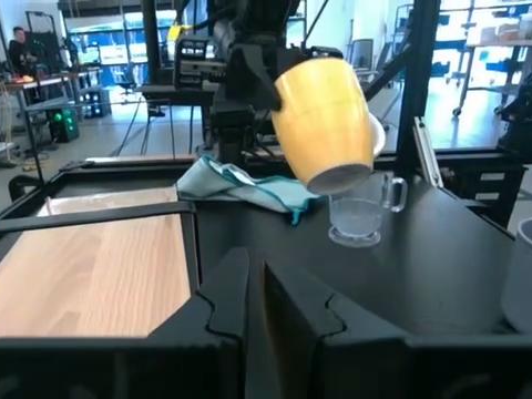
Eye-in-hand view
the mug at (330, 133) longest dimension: 4.7 in
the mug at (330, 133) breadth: 3.2 in
